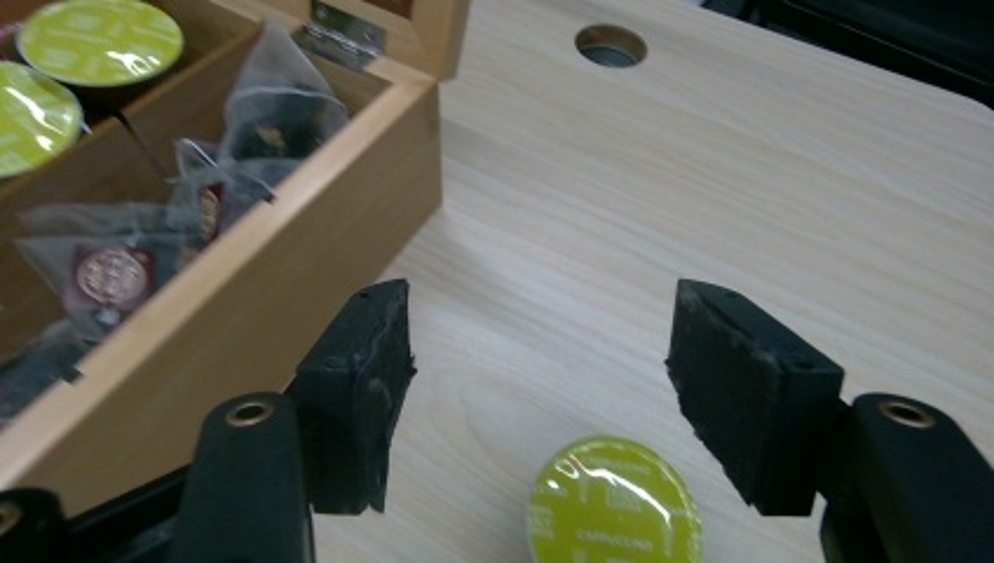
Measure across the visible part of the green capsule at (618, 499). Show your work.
Real size ≈ 5.0 cm
Edges: (530, 499), (692, 499)
Size in the image = 692 - 530 = 162 px
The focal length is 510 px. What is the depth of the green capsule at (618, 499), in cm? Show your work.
Depth = focal length * real size / size in the image = 510 * 5.0 / 162 = 15.7 cm
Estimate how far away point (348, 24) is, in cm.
20.6
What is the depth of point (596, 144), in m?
0.293
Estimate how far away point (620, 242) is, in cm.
25.6
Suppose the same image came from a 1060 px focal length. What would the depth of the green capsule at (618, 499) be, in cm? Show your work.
Depth = focal length * real size / size in the image = 1060 * 5.0 / 162 = 32.7 cm
